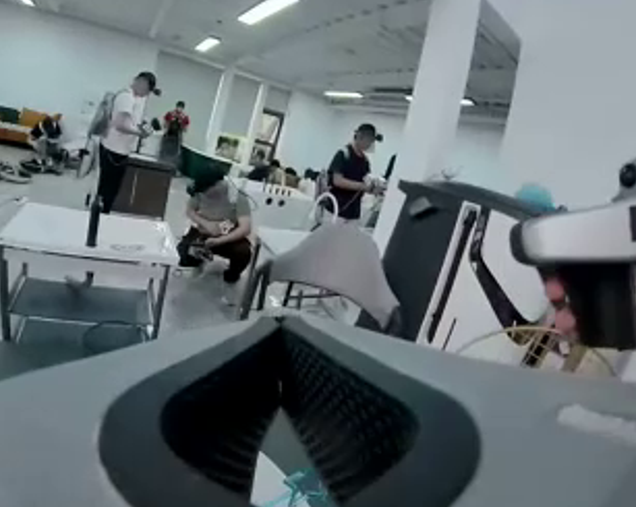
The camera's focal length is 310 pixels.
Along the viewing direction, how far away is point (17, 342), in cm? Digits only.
103.0

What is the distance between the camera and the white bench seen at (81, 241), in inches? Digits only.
41.4

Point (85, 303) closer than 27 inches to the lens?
no

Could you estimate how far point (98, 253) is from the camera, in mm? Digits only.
1047

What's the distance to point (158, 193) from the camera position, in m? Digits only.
3.135

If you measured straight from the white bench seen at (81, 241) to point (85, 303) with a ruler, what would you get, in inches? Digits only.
14.3

